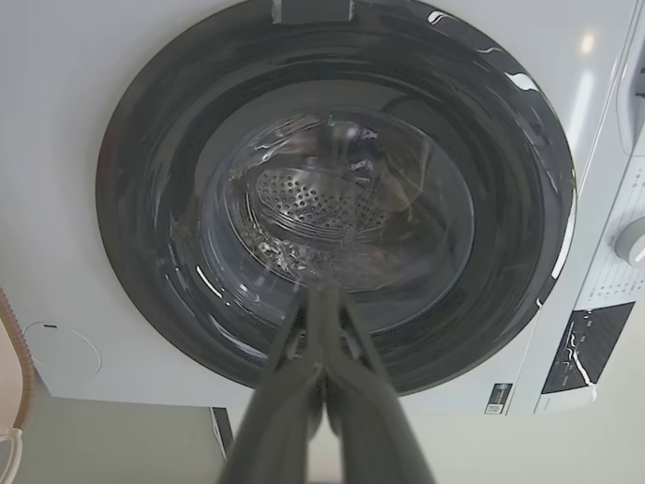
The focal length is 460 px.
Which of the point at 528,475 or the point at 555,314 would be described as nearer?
the point at 555,314

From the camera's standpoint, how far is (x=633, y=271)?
1.724 ft

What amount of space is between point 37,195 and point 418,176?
1.395 ft

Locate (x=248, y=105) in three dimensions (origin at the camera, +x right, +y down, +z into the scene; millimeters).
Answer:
(-71, -132, 443)

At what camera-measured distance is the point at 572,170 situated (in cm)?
43.6

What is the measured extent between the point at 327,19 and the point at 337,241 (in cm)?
26.4

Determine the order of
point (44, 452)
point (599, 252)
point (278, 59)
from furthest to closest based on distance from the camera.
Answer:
1. point (44, 452)
2. point (599, 252)
3. point (278, 59)

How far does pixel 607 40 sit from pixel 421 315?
0.35m

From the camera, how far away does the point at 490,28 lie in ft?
1.27

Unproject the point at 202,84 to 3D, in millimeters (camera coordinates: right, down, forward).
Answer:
(-109, -144, 419)

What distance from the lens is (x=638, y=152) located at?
1.468 ft

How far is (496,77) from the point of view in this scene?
1.299 ft

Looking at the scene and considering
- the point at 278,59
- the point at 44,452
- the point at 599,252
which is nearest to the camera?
the point at 278,59

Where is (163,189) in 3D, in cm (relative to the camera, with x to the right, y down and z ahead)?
(-16.8, -5.6, 48.7)

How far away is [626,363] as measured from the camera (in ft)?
2.12

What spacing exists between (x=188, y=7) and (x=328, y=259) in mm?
312

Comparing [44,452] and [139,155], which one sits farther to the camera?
[44,452]

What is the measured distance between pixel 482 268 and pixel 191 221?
0.33m

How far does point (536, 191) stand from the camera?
44.8 cm

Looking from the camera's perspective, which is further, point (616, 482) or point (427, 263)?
point (616, 482)

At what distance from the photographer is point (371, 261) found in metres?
0.57

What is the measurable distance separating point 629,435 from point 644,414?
0.188 feet

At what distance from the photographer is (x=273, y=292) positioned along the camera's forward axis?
585 mm
